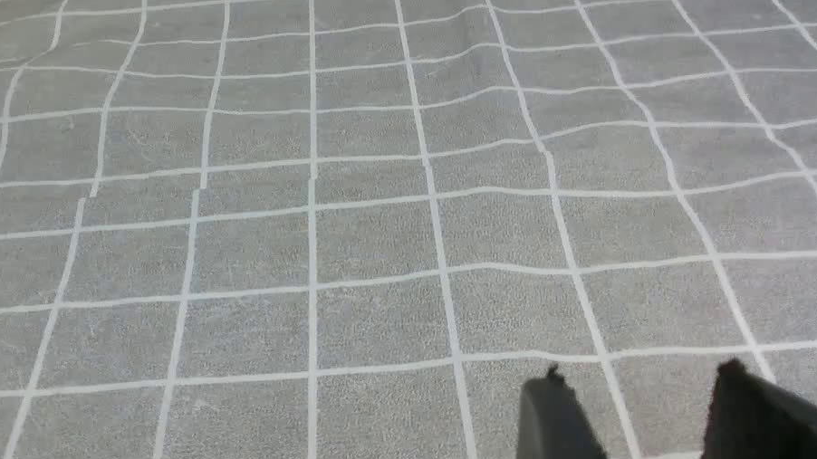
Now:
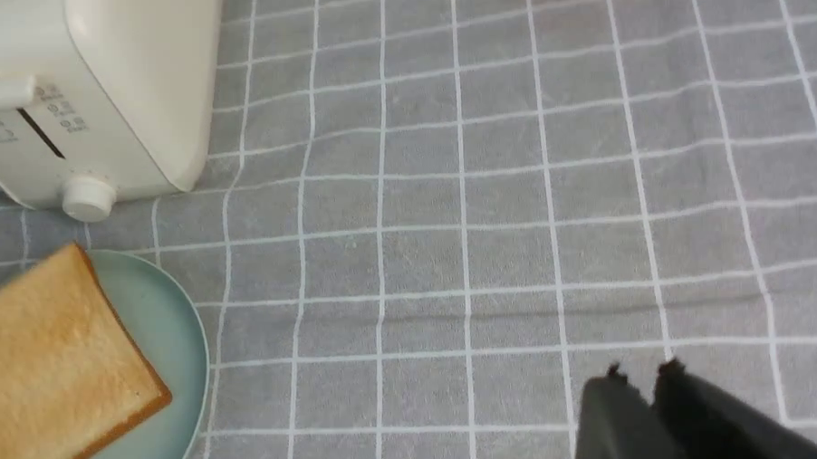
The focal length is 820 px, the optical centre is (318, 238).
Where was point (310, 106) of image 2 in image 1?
[55, 26]
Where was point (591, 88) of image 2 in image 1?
[367, 15]
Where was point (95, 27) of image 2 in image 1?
out of view
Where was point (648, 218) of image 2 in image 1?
[419, 108]
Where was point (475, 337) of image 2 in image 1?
[205, 204]
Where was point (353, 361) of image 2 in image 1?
[40, 237]
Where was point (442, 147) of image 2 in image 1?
[200, 57]
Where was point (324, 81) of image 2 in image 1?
[78, 7]
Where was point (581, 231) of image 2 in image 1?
[344, 116]
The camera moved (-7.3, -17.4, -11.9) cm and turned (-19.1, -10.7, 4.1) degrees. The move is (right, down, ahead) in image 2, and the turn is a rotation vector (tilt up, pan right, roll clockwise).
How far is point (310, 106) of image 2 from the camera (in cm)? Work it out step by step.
In image 1: (55, 26)
Lens distortion: small
With the camera's turn undone = (55, 26) rotated by (19.1, 10.7, -4.1) degrees = (164, -270)
Shift in y = -270 - 106 = -376 px
Pixels from centre = -270 - 238 = -508 px
Depth = (focal length * move down - pixels from centre * move ahead) / shift = (820 * (-17.4) - (-508) * (-11.9)) / (-376) = (-14268 - 6045.2) / (-376) = -20313.2 / (-376) = 54.0 cm
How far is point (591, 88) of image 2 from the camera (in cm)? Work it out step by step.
In image 1: (367, 15)
Lens distortion: small
With the camera's turn undone = (367, 15) rotated by (19.1, 10.7, -4.1) degrees = (517, -345)
Shift in y = -345 - 88 = -433 px
Pixels from centre = -345 - 238 = -583 px
Depth = (focal length * move down - pixels from centre * move ahead) / shift = (820 * (-17.4) - (-583) * (-11.9)) / (-433) = (-14268 - 6937.7) / (-433) = -21205.7 / (-433) = 49.0 cm
